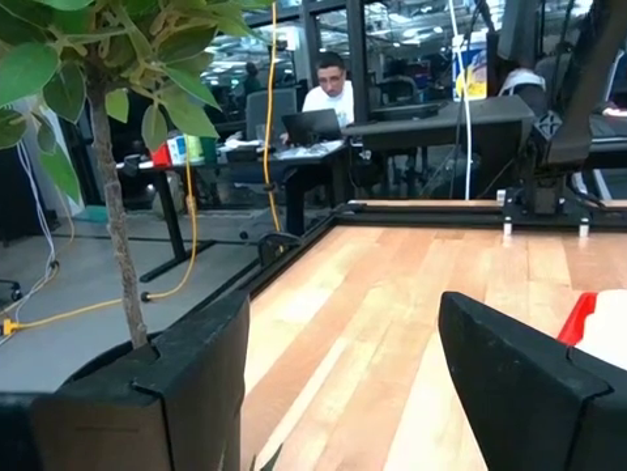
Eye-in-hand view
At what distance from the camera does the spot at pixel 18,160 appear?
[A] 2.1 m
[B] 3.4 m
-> B
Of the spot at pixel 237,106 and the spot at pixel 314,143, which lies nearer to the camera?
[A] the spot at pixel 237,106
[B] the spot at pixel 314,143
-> B
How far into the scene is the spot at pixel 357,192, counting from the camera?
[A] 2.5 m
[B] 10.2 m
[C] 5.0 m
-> A
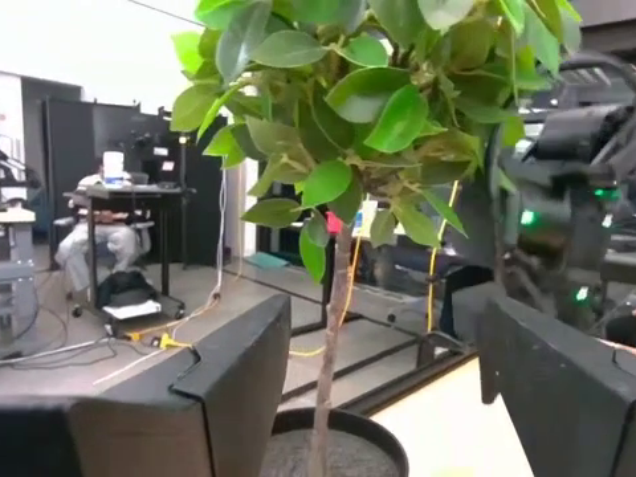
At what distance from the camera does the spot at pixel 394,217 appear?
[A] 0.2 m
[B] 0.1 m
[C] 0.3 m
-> C
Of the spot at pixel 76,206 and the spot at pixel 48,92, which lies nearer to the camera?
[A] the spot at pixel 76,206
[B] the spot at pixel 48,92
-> A
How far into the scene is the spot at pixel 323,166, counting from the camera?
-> 0.2 m
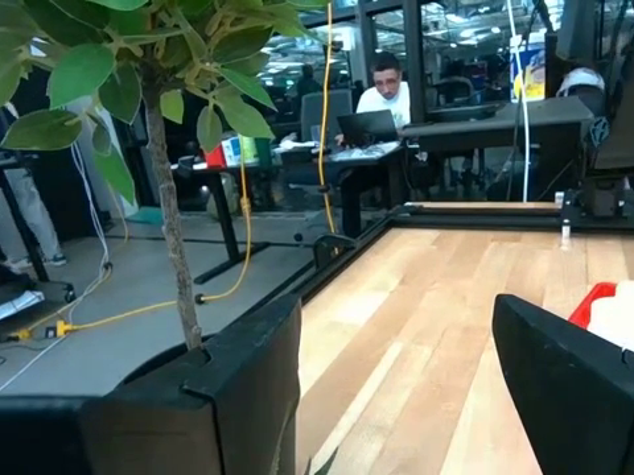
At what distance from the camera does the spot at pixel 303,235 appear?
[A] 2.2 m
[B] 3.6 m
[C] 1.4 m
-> B
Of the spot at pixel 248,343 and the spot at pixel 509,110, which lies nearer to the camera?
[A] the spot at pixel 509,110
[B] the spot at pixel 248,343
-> B
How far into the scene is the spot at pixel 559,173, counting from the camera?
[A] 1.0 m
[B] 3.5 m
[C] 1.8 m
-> A
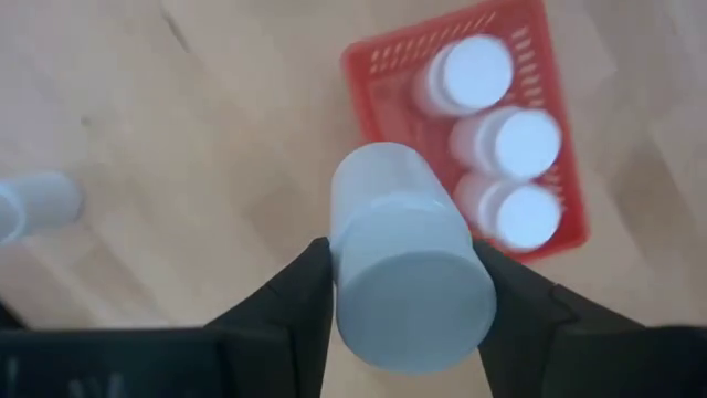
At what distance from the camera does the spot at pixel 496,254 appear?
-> 0.1 m
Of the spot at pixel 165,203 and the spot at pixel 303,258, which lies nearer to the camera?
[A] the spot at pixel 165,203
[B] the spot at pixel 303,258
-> B
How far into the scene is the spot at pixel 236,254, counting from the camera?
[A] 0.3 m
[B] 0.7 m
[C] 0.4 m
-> A
